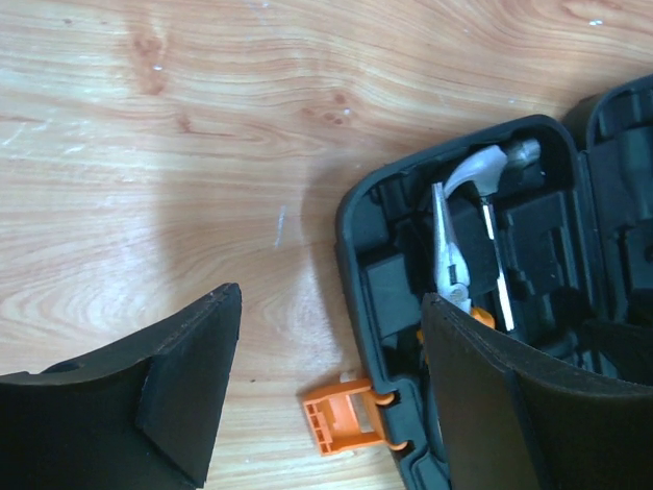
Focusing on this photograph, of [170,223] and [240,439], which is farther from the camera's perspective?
[240,439]

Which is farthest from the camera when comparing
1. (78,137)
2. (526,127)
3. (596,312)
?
(596,312)

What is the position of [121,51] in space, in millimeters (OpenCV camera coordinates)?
(-91, -85, 179)

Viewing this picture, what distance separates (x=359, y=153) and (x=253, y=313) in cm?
10.1

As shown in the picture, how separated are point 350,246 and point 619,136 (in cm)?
19.9

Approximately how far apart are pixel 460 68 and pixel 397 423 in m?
0.196

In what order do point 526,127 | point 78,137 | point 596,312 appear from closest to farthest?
point 78,137 < point 526,127 < point 596,312

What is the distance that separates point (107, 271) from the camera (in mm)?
188

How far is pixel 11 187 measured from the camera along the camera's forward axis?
174 mm

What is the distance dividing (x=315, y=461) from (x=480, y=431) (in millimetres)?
170

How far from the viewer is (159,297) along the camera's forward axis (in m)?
0.196

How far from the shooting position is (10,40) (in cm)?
16.8

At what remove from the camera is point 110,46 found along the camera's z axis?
17.8cm

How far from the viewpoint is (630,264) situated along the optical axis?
25.2cm

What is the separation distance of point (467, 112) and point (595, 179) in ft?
0.288

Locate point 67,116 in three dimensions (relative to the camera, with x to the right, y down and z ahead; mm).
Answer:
(-113, -56, 176)

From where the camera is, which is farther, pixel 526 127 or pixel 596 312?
pixel 596 312

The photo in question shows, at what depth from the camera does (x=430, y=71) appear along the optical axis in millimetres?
223

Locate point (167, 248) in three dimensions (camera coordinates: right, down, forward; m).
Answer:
(-0.076, 0.002, 0.195)

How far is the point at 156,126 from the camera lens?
0.187m

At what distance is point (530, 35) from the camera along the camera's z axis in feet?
0.784

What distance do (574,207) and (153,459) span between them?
233 millimetres

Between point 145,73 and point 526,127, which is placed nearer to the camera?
point 145,73
